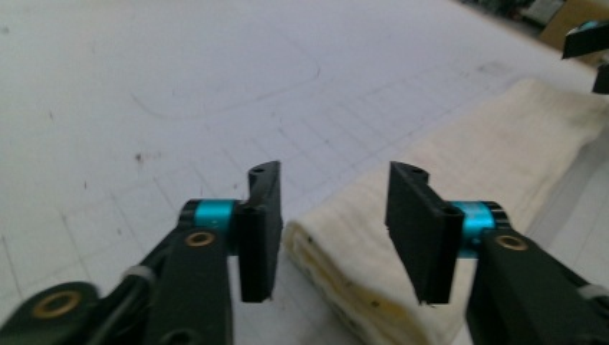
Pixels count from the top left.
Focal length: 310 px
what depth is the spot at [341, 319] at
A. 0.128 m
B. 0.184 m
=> A. 0.128 m
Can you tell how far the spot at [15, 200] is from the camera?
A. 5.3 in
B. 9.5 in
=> A. 5.3 in
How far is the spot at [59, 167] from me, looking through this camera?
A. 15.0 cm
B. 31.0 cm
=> A. 15.0 cm
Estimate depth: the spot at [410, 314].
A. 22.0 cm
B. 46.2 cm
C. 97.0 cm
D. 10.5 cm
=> D. 10.5 cm
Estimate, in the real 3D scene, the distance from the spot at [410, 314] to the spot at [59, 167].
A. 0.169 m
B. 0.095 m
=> A. 0.169 m
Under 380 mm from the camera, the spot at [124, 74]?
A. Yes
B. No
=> A. Yes
